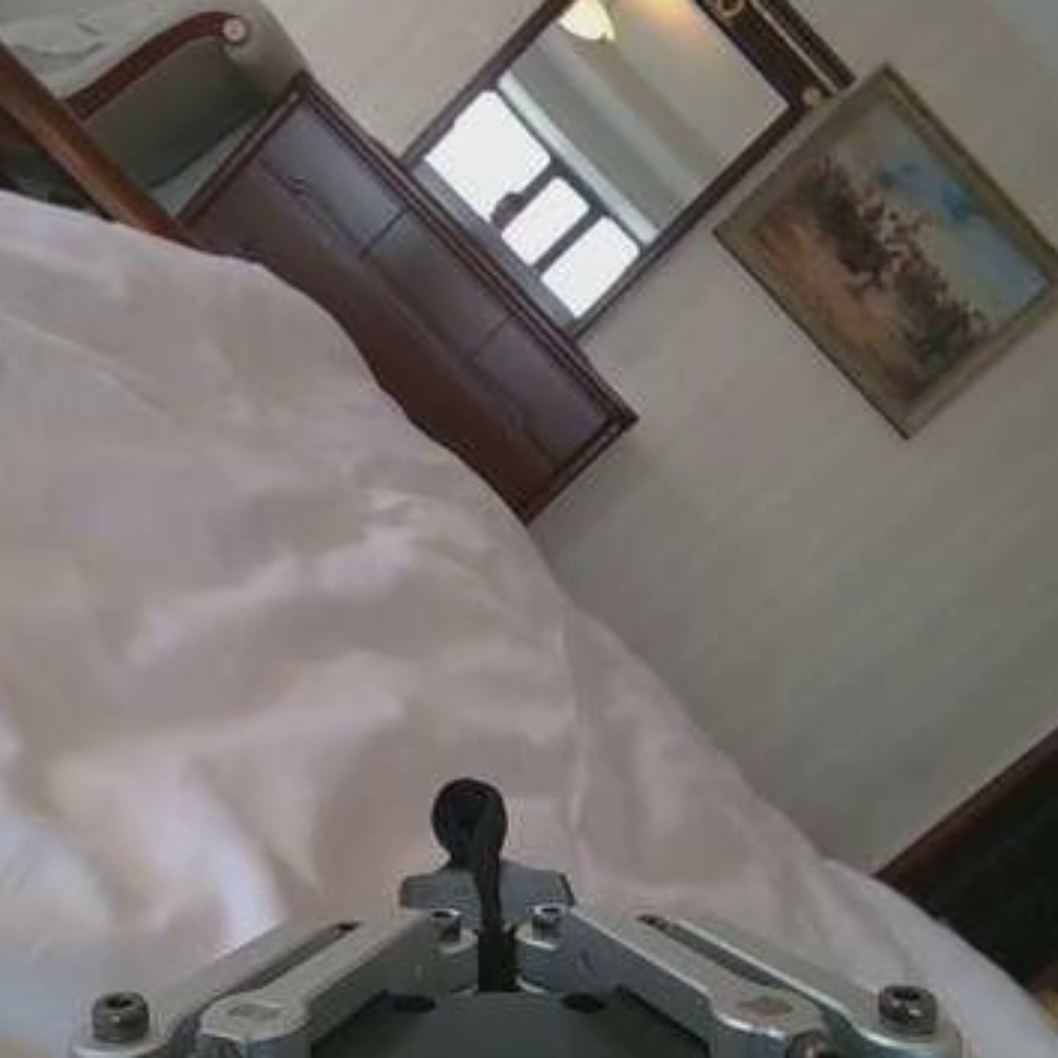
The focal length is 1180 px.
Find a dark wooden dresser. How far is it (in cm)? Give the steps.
Location: (309, 201)
Edge pixels: (243, 148), (573, 477)
Size in the image = √((573 − 243)² + (477 − 148)²) = 466 px
Actual size ≈ 111.6 cm
Distance from the camera = focal length × actual size / size in the image = 1180 × 111.6 / 466 = 282.6 cm
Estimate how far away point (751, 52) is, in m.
3.069
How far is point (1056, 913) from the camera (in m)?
3.294
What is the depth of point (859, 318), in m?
3.217
